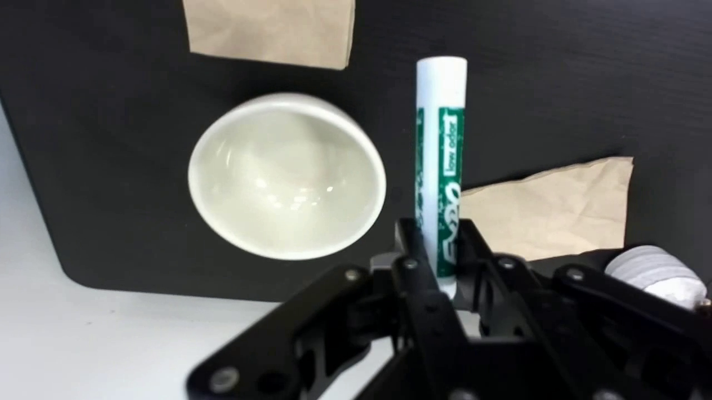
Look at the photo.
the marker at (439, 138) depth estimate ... 147 mm.
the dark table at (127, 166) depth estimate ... 324 mm.
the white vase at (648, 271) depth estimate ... 379 mm.
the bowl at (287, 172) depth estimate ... 322 mm.
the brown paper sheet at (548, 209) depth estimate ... 366 mm.
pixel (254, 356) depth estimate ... 88 mm.
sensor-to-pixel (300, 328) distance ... 96 mm.
